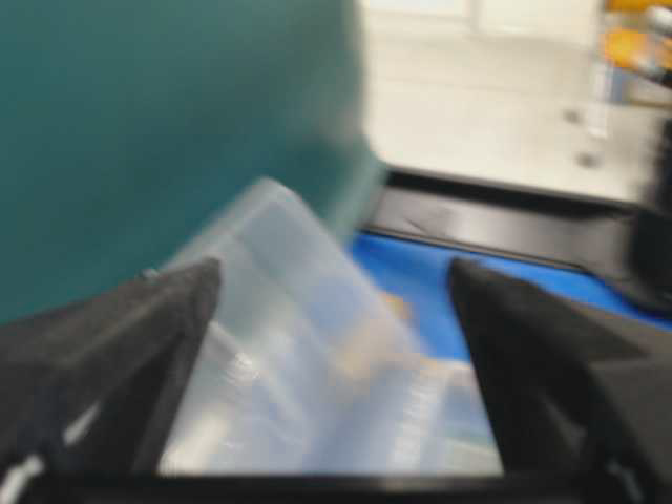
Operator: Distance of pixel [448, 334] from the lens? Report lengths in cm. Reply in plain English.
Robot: Maybe 62.4 cm.
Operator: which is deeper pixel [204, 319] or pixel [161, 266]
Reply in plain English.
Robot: Farther: pixel [161, 266]
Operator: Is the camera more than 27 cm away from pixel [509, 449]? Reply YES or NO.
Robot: NO
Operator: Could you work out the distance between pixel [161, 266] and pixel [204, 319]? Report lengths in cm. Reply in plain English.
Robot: roughly 30.6 cm
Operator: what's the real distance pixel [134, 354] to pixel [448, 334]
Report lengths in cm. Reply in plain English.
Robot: Approximately 53.3 cm.
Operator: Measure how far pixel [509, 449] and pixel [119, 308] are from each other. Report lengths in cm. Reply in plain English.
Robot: Close to 7.6 cm.
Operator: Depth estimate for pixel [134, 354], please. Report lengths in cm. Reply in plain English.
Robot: I'd say 11.6 cm.
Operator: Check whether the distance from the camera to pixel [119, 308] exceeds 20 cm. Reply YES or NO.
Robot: NO
